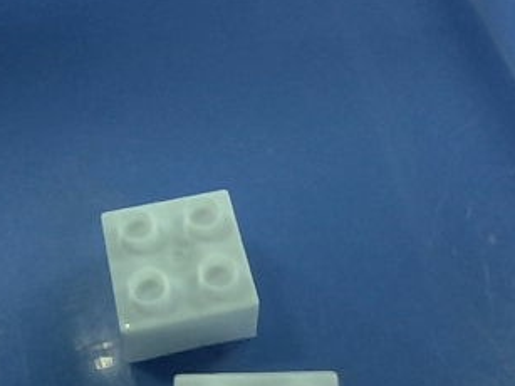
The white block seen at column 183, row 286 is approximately 31 mm in width.
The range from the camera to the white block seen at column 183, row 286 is 176 mm.
